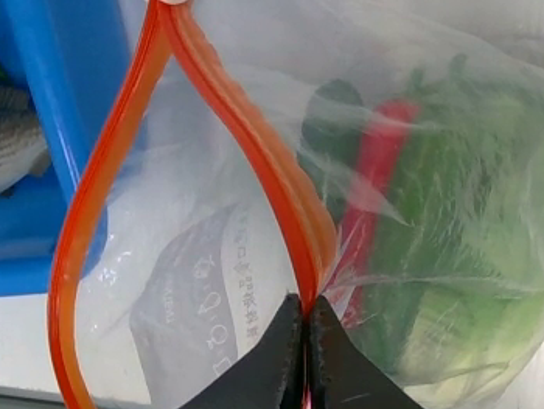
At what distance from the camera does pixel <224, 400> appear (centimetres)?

The depth is 8.6 centimetres.

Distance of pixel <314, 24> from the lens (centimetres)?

It's about 35.8 centimetres away.

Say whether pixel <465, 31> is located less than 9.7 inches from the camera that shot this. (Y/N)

N

